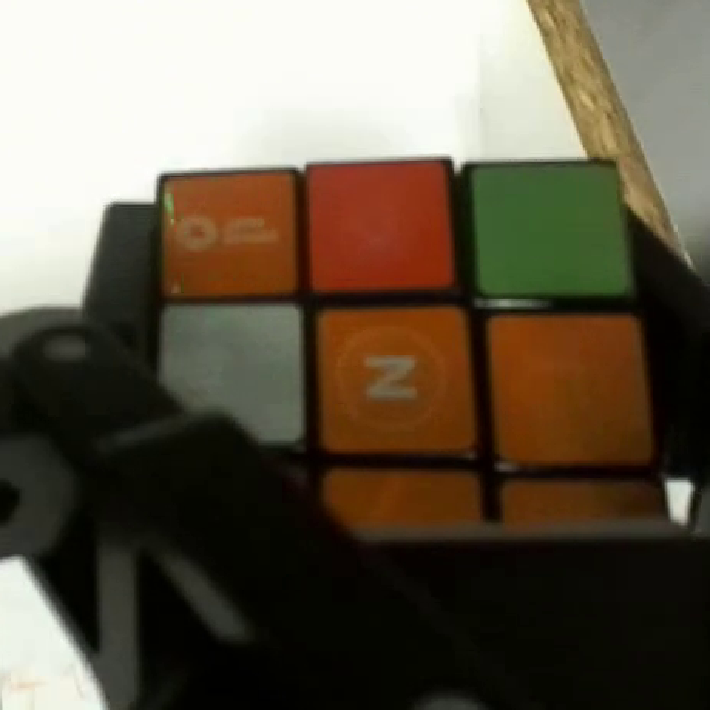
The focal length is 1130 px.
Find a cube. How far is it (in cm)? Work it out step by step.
Location: (550, 221)
Edge pixels: (472, 233), (628, 230)
Apparent size = √((628 − 472)² + (233 − 230)²) = 156 px
Physical size ≈ 2.0 cm
Distance from the camera = focal length × physical size / apparent size = 1130 × 2.0 / 156 = 14.5 cm
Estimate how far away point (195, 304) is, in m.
0.144
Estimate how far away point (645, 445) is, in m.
0.132
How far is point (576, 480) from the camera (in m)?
0.131
